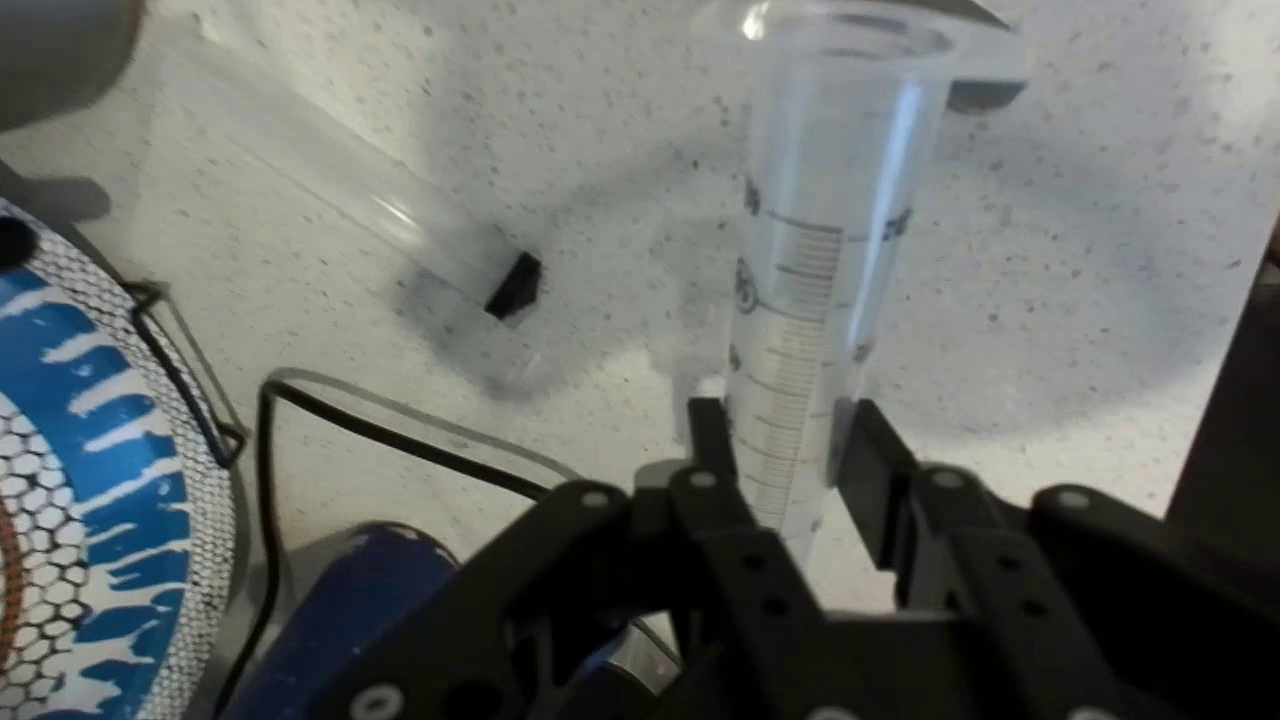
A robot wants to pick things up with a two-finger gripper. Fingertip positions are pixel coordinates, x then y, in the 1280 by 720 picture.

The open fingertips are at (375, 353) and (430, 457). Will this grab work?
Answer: Yes

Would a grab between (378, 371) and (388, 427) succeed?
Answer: Yes

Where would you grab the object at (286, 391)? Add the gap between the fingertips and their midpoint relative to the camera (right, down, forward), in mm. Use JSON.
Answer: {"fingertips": [[364, 365], [367, 416]], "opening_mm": 31, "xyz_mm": [-130, 13, 341]}

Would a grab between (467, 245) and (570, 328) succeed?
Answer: Yes

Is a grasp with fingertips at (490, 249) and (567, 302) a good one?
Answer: Yes

